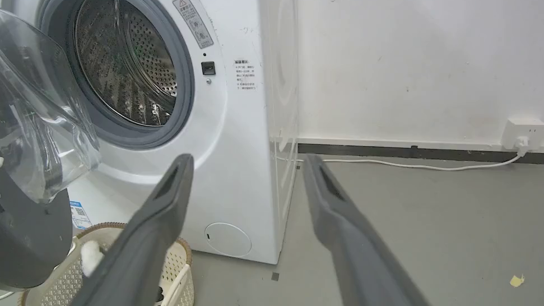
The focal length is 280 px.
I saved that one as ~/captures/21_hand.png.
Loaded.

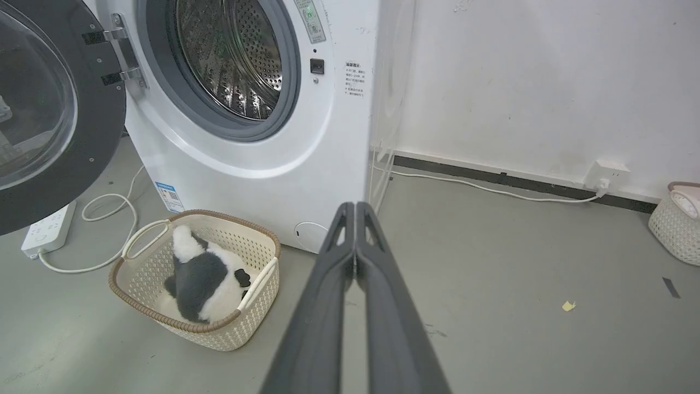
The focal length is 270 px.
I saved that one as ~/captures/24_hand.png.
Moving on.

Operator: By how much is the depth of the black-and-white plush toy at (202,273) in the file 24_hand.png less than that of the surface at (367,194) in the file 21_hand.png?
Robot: 0.349 m
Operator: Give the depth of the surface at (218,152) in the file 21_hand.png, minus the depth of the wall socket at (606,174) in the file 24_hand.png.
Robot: -0.308 m
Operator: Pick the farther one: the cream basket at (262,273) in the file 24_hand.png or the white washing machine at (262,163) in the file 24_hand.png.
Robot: the white washing machine
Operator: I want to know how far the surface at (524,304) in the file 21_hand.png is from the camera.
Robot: 0.579 m
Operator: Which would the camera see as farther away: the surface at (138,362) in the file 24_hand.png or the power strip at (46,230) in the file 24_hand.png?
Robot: the power strip at (46,230) in the file 24_hand.png
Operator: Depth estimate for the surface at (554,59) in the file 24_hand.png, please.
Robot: 0.726 m
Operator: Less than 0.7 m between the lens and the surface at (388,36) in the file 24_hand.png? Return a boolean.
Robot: true
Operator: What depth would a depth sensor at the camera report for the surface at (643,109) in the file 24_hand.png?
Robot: 0.716 m
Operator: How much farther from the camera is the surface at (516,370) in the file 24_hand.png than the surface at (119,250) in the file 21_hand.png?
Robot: 0.452 m
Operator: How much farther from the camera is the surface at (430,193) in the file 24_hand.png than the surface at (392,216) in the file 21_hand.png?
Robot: 0.150 m
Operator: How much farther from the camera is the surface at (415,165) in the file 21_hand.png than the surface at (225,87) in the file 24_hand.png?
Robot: 0.353 m
